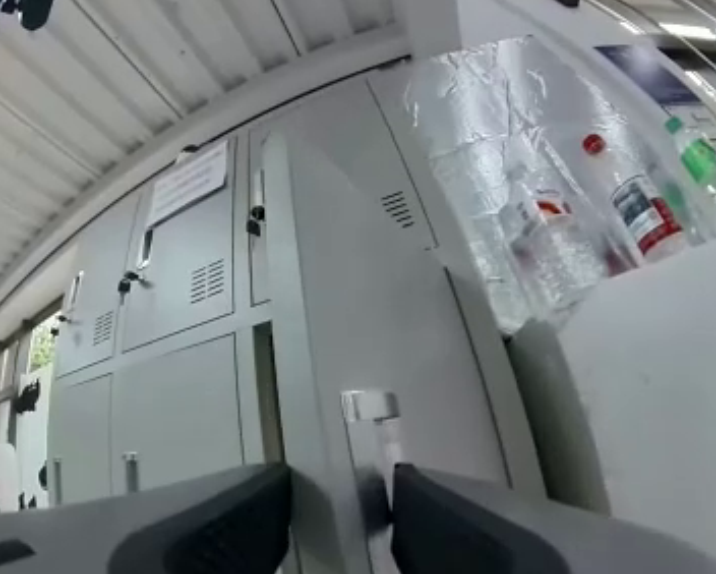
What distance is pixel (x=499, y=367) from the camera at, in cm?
29 cm
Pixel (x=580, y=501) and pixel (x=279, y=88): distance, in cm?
174 cm
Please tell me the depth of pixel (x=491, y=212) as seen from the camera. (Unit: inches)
16 in
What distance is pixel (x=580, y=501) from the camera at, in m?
0.20 m
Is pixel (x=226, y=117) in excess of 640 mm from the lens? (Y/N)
Y
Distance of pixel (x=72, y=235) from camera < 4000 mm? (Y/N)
Y
